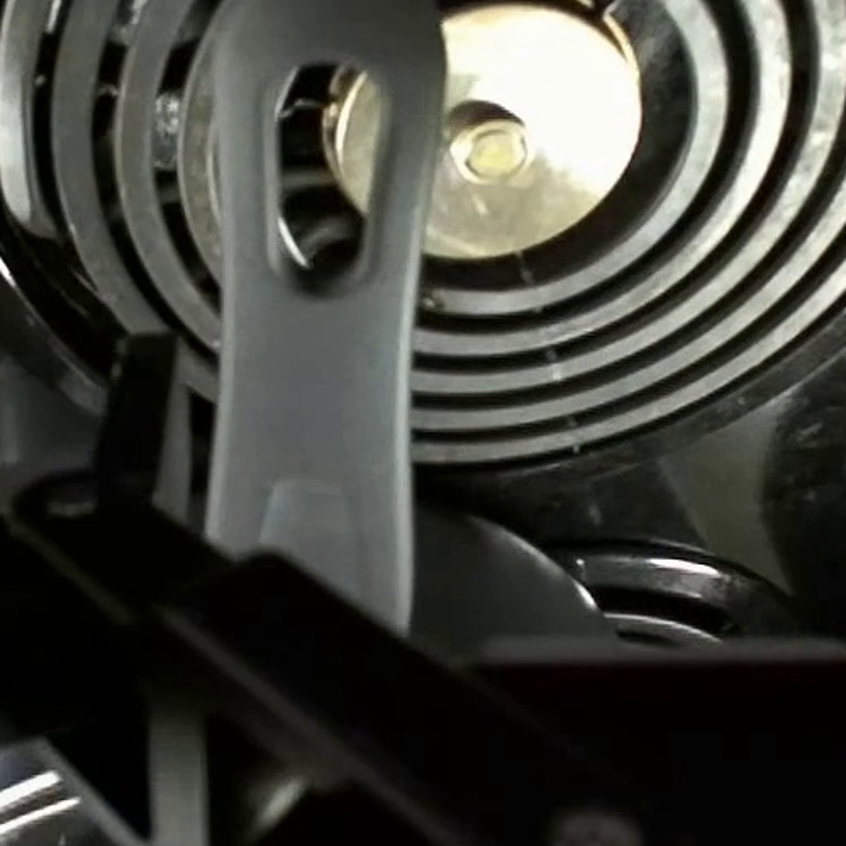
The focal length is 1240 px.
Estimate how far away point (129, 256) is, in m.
0.262
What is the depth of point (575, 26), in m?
0.233
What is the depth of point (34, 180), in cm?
24.8
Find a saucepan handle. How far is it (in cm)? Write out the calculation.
Position in the image: (316, 377)
Opposite edges: (221, 285), (418, 292)
Span in the image = √((418 - 221)² + (292 - 285)²) = 197 px
True span ≈ 2.7 cm
Depth = focal length · true span / span in the image = 1240 · 2.7 / 197 = 17.0 cm
